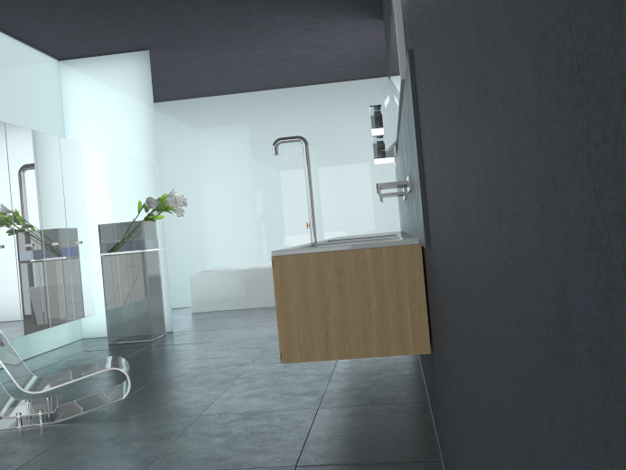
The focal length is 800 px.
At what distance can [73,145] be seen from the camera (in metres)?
9.94

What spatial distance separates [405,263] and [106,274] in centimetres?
670

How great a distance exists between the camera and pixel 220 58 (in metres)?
11.5

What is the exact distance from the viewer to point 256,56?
11.6 m

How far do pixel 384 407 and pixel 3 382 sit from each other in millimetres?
4118

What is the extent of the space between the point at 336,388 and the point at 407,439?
1.61 m

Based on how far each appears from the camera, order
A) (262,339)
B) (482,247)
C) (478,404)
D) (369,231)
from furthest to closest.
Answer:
(369,231), (262,339), (478,404), (482,247)

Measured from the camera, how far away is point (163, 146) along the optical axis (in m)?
14.5

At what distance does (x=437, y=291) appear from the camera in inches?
117

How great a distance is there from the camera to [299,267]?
12.9 feet

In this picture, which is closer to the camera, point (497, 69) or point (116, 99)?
point (497, 69)

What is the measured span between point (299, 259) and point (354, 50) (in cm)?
842

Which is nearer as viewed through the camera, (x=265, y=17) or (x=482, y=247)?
(x=482, y=247)

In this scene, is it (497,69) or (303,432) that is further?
(303,432)

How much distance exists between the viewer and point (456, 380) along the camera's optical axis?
93.1 inches

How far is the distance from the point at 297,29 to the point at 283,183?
435 centimetres

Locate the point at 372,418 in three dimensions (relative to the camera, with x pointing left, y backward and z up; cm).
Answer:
(-36, -491, -112)

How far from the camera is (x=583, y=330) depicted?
0.69 m

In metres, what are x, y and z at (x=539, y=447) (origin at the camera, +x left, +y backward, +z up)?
(-0.27, -0.97, -0.25)

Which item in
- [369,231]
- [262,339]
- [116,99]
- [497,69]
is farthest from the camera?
[369,231]

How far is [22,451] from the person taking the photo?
15.7 ft

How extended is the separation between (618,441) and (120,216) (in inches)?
411

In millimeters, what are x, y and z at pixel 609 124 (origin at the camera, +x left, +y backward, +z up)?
(-202, -553, 75)
